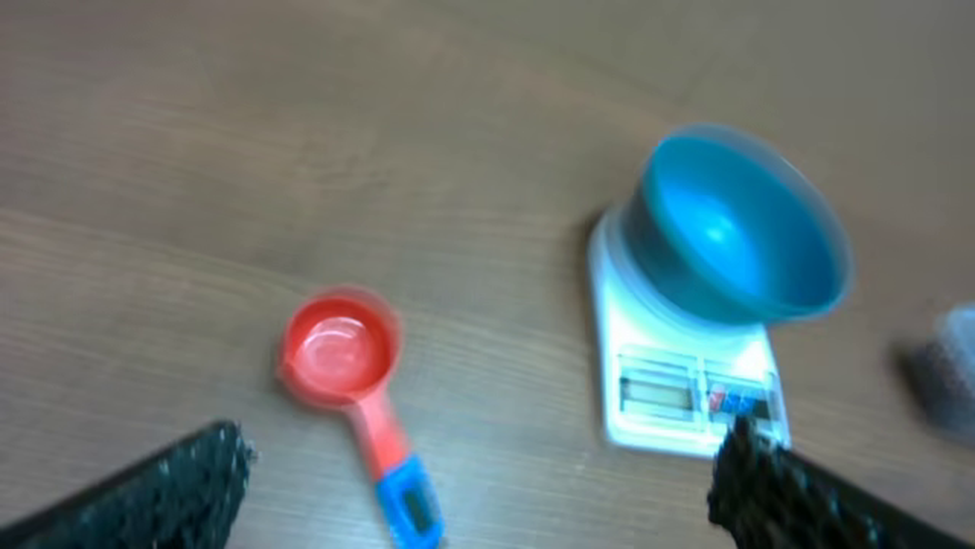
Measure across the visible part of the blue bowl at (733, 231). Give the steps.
Actual size ~ 16.8 cm
Edges: (641, 185), (846, 288)
Size in pixels = sqrt((846 - 641)**2 + (288 - 185)**2) = 229 px
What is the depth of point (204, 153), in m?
0.353
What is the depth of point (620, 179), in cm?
50.5
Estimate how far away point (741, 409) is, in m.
0.371
